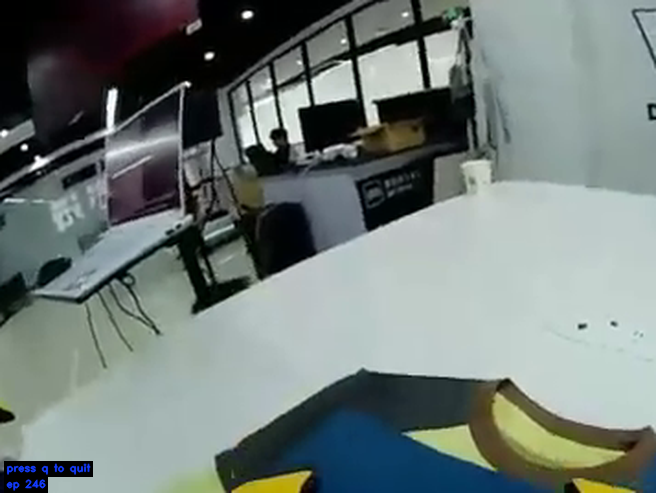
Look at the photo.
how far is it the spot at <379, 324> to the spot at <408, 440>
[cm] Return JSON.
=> {"value_cm": 18.1}
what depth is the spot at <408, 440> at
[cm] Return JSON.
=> {"value_cm": 24.2}
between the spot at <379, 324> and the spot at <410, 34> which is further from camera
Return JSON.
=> {"value": "spot at <410, 34>"}
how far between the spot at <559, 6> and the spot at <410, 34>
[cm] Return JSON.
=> {"value_cm": 200.0}
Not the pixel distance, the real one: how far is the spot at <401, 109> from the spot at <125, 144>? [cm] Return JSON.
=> {"value_cm": 320.9}
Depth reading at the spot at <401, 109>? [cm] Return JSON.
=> {"value_cm": 356.4}
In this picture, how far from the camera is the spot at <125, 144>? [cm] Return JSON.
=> {"value_cm": 76.1}
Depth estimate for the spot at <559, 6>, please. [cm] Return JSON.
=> {"value_cm": 171.7}
